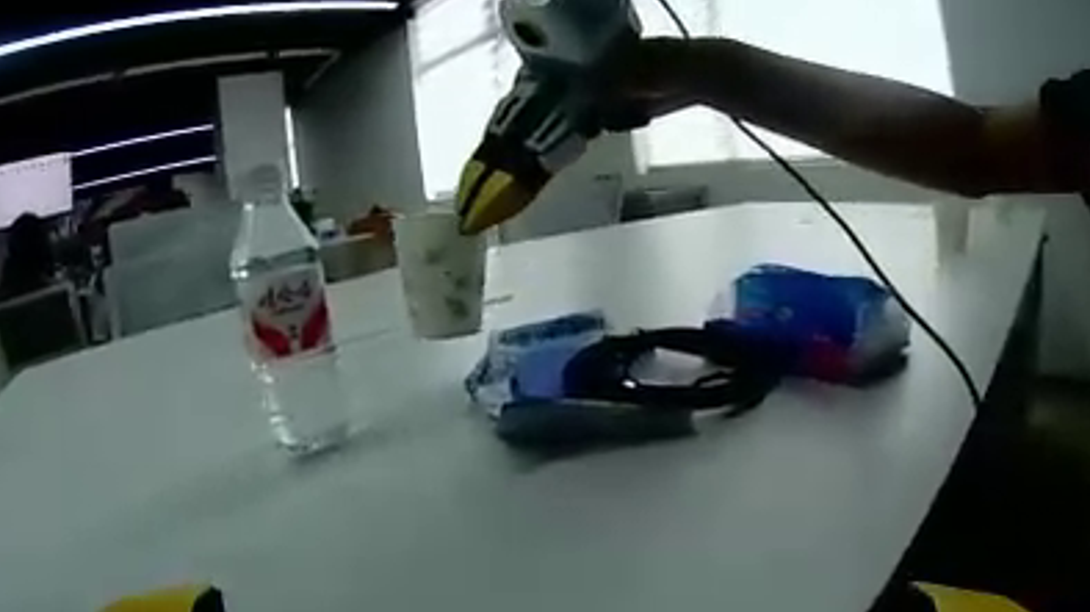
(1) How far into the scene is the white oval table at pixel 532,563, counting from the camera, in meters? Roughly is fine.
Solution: about 0.21 meters
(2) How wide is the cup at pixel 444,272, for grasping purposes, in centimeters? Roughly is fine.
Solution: about 6 centimeters
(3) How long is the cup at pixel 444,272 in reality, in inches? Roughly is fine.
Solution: about 4 inches
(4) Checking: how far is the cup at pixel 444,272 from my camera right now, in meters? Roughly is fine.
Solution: about 0.39 meters
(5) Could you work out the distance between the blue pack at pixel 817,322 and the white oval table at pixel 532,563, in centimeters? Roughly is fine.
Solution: about 25 centimeters
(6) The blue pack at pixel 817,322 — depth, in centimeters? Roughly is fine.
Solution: about 37 centimeters
